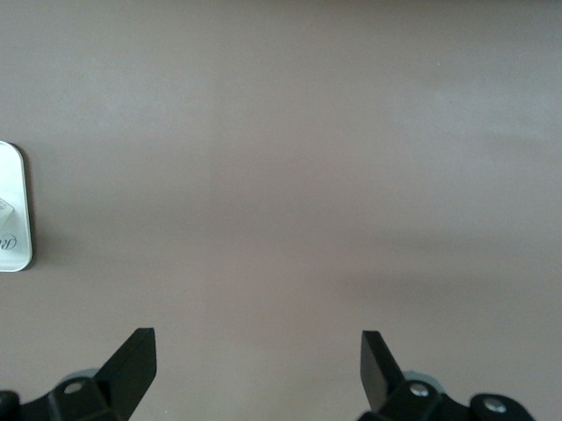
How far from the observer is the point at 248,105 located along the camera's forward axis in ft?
1.841

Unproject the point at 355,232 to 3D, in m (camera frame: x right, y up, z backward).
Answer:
(0.127, -0.038, -0.595)

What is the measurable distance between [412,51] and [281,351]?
1.820 feet

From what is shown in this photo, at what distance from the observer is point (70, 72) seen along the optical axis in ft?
1.815

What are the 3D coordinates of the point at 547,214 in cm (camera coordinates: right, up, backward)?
(45.7, -0.7, -59.0)

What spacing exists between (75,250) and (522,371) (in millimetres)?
839

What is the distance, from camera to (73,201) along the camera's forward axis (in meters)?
0.588

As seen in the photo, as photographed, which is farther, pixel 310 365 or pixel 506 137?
pixel 310 365

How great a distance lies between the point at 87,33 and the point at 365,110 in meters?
0.453

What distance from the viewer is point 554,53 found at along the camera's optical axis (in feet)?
1.792

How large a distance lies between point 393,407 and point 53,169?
2.112 ft

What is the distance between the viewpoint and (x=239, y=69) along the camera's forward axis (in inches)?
21.73

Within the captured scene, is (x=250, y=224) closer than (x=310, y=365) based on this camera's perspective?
Yes

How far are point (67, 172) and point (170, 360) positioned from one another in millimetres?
374

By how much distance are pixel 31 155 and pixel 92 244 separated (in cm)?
17.4

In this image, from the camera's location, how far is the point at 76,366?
63.9cm

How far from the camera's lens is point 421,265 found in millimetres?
605

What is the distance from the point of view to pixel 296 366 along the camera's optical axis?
638mm

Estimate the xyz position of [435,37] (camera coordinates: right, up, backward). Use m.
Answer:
(0.243, 0.272, -0.543)

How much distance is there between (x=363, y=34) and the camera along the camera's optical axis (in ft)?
1.780

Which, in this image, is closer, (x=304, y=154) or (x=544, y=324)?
(x=304, y=154)
